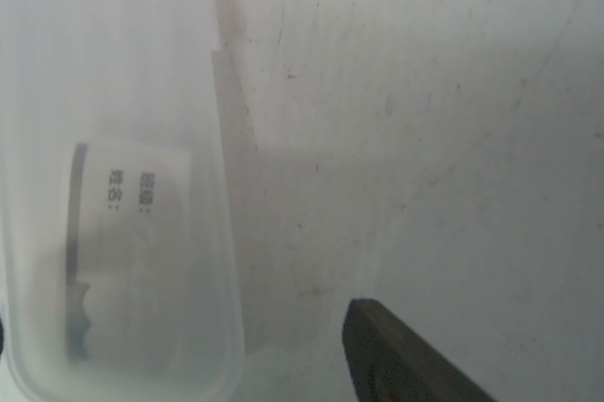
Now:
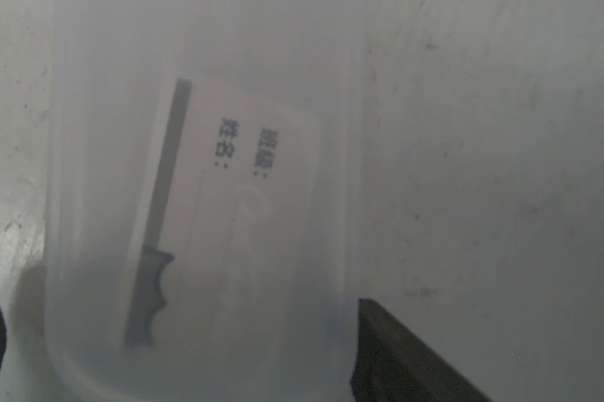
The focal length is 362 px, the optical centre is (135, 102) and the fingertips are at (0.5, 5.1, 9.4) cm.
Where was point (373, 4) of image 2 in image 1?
[238, 49]
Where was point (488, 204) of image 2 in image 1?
[361, 206]
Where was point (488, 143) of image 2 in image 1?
[353, 152]
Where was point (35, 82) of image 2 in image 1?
out of view
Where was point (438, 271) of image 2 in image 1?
[325, 271]
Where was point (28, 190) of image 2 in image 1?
out of view
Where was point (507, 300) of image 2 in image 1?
[390, 291]
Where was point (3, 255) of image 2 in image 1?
out of view
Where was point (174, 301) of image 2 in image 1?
[96, 321]
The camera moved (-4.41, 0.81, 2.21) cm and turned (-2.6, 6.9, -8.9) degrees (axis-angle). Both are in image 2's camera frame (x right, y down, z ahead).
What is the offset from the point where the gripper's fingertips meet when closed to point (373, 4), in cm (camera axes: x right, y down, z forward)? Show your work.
Match in image 1: (238, 49)
Lens distortion: small
Without the rotation = (238, 49) rotated by (2.6, -6.9, 8.9) degrees = (201, 47)
Disparity in x = 201 − 373 = -172 px
Pixels from centre = 201 − 135 = 66 px
Depth = (focal length × move right − pixels from centre × move ahead) / disparity = (362 × (-4.41) − 66 × 2.21) / (-172) = (-1596.42 − 145.86) / (-172) = -1742.28 / (-172) = 10.1 cm
Right of the camera ≈ 6.6 cm
Down from the camera ≈ -2.6 cm
Offset = (right, down, depth) − fingertips = (6.6, -2.6, 10.1) − (0.5, 5.1, 9.4) = (6.1, -7.7, 0.7) cm
Would closing now pinch that exact spot? no
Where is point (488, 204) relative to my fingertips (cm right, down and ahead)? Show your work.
Match in image 1: (361, 206)
Lens distortion: small
Without the rotation = (361, 206) rotated by (2.6, -6.9, 8.9) degrees = (286, 211)
Disparity in x = 286 − 488 = -202 px
Pixels from centre = 286 − 135 = 151 px
Depth = (focal length × move right − pixels from centre × move ahead) / disparity = (362 × (-4.41) − 151 × 2.21) / (-202) = (-1596.42 − 333.71) / (-202) = -1930.13 / (-202) = 9.6 cm
Right of the camera ≈ 9.3 cm
Down from the camera ≈ 2.5 cm
Offset = (right, down, depth) − fingertips = (9.3, 2.5, 9.6) − (0.5, 5.1, 9.4) = (8.8, -2.6, 0.2) cm
Would closing now pinch that exact spot? no
